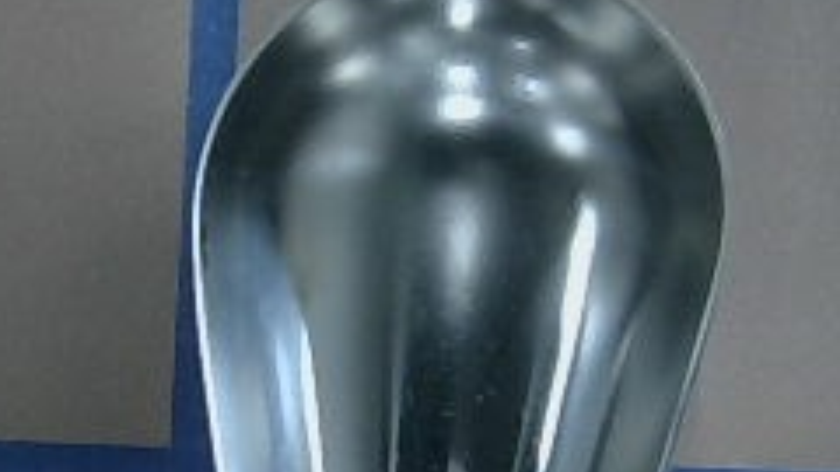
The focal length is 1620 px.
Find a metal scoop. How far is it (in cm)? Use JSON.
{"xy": [460, 173], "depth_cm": 29.8}
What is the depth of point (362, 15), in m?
0.29
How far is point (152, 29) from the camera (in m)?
0.35
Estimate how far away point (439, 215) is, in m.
0.30
